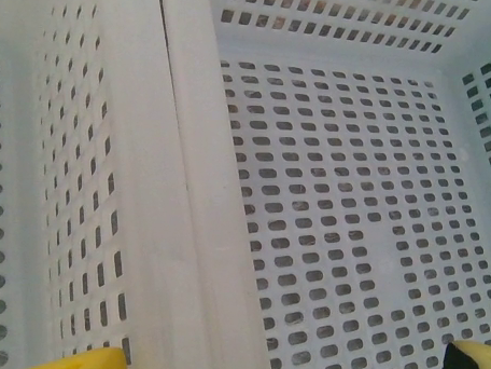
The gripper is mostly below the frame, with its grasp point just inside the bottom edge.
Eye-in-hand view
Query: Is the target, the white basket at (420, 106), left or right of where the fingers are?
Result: Right
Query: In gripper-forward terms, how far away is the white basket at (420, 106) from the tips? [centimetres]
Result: About 22.9 centimetres
